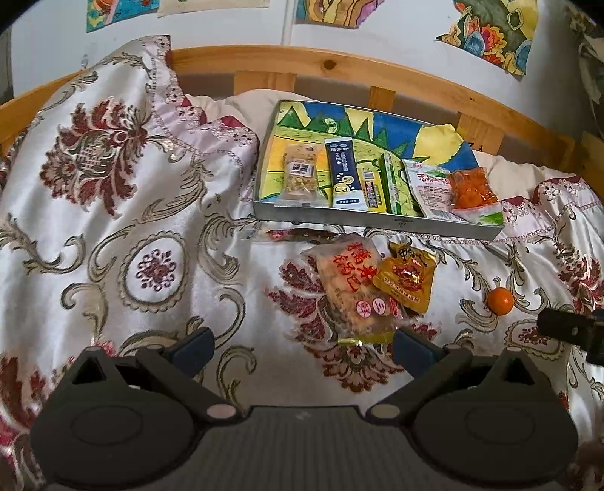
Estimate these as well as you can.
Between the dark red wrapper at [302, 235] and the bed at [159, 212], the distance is 6.1 inches.
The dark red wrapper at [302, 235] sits 12.2 inches from the camera.
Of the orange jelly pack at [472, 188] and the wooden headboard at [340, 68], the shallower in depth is the orange jelly pack.
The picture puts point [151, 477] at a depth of 1.3 inches.
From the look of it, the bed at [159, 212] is 9.8 inches from the camera.
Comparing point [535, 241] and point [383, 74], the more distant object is point [383, 74].
